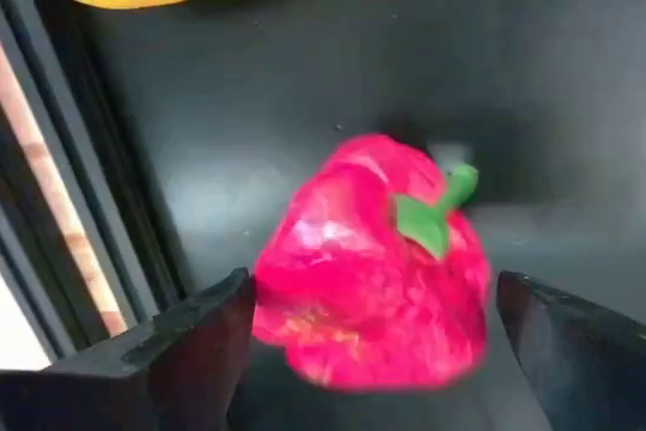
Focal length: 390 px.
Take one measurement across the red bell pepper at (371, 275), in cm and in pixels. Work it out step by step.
Real size ~ 7.6 cm
Opposite edges: (369, 389), (374, 135)
Size in the image = sqrt((374 - 369)**2 + (389 - 135)**2) = 254 px
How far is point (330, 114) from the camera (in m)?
0.140
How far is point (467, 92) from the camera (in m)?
0.130
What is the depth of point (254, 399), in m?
0.204
